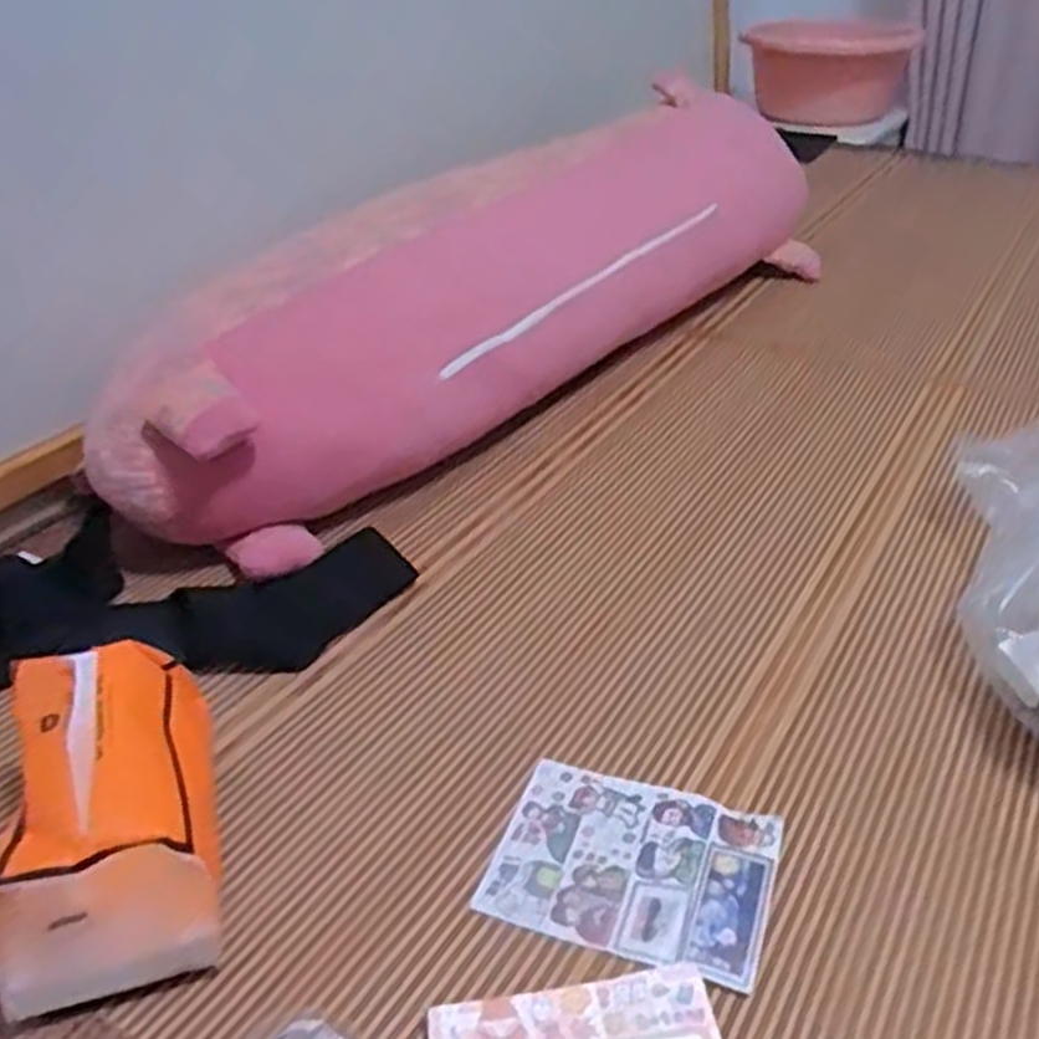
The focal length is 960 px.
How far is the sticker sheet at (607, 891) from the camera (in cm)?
48.6
